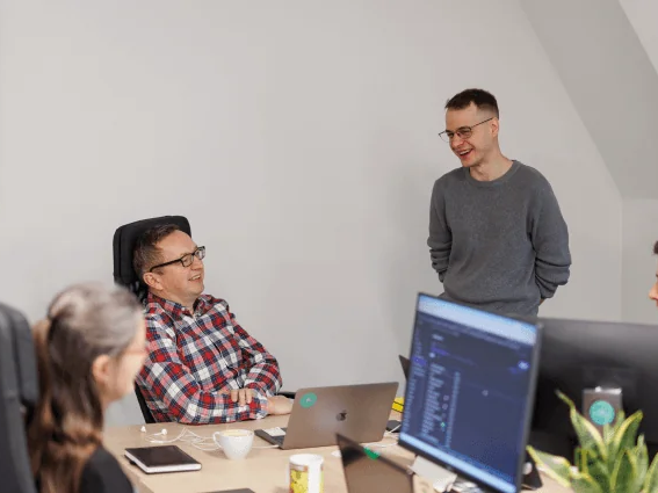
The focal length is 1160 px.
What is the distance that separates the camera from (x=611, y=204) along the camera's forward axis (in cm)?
527

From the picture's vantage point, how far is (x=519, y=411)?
222cm

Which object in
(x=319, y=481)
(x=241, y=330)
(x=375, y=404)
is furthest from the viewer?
(x=241, y=330)

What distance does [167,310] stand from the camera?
3536 millimetres

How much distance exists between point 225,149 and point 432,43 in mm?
1031

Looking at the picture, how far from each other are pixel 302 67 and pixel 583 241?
1.55 metres

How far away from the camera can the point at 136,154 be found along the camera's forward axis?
14.6 feet

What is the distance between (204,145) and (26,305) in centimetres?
91

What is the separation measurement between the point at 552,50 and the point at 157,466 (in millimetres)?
3021

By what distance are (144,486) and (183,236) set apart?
1.05m

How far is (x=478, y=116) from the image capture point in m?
4.16

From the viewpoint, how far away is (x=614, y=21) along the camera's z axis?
4588 millimetres

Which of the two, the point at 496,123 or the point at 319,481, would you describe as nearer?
the point at 319,481

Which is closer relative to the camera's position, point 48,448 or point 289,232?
point 48,448

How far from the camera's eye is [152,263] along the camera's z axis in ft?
11.5

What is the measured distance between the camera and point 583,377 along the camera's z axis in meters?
2.34

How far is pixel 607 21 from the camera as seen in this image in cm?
462

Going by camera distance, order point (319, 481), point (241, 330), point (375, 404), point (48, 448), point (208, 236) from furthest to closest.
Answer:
point (208, 236)
point (241, 330)
point (375, 404)
point (319, 481)
point (48, 448)

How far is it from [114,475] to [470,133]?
238cm

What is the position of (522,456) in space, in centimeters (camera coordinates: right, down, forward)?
(37, 40, 221)

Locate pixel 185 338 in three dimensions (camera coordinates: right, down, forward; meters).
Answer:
(-0.44, 0.28, 3.52)

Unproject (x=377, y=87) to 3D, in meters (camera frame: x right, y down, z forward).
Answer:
(0.20, -0.66, 4.82)

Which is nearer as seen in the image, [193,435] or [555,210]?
[193,435]
